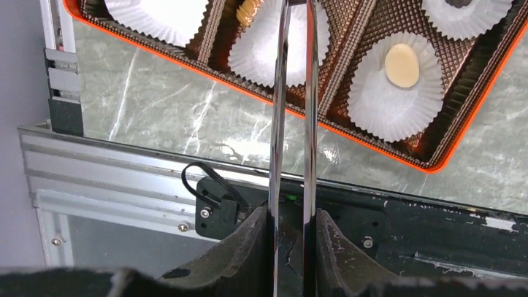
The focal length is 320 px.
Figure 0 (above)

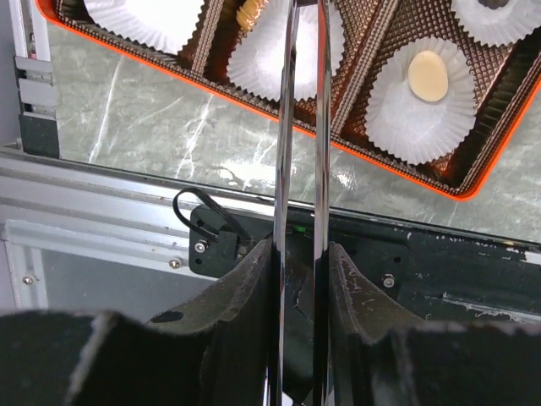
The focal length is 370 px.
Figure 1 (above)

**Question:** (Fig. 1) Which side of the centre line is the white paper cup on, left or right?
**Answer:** Right

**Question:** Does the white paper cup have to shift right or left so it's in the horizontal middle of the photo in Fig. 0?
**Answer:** Left

